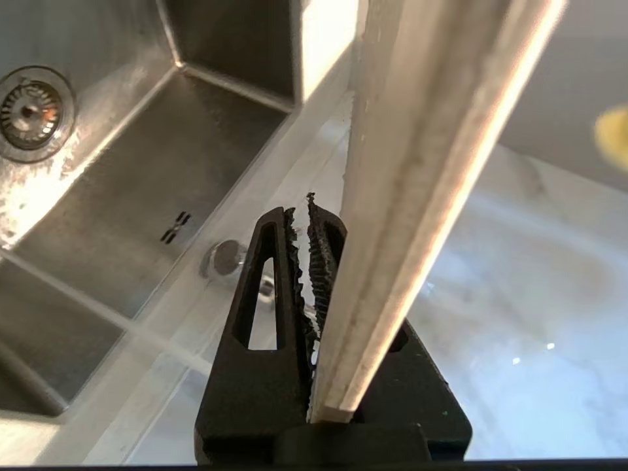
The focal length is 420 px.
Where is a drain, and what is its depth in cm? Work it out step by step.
Location: (29, 110)
Opposite edges: (29, 67), (29, 162)
Size in the image = 162 - 67 = 95 px
Actual size ≈ 11.2 cm
Distance from the camera = focal length · actual size / size in the image = 420 · 11.2 / 95 = 49.5 cm
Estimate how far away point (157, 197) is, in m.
0.570
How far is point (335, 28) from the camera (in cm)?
59.1
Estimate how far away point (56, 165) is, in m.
0.551
